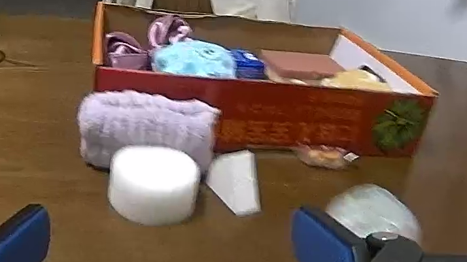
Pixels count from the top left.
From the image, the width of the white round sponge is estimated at 2 in.
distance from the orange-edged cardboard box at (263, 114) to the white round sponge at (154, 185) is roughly 5 in
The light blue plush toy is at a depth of 20 in.
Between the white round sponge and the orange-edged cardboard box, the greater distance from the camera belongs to the orange-edged cardboard box.
